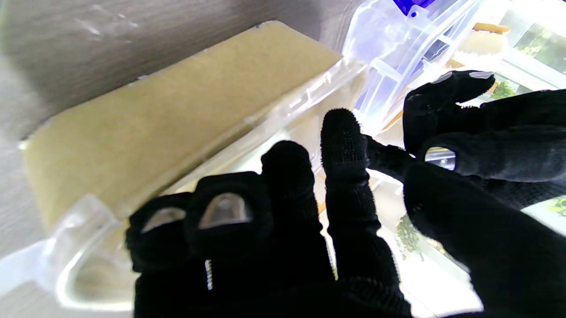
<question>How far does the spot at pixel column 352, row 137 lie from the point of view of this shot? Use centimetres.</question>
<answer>10.1 cm</answer>
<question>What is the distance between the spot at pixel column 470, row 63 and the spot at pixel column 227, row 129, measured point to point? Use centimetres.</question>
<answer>98.1 cm</answer>
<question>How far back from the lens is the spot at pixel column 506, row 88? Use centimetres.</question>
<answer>71.7 cm</answer>
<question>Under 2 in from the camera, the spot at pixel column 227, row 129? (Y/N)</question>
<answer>N</answer>
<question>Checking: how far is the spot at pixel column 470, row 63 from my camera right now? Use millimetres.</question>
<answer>788 mm</answer>
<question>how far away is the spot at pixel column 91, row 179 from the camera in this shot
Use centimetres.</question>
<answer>7.5 cm</answer>
